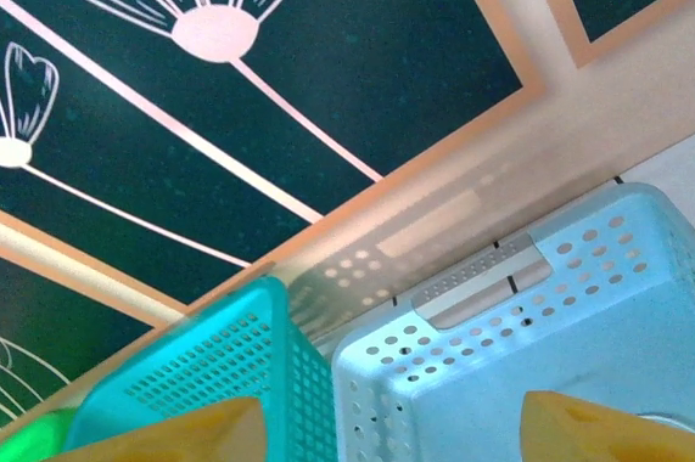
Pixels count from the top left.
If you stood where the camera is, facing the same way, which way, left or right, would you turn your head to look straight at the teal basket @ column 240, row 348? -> left
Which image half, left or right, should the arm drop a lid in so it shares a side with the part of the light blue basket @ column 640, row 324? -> right
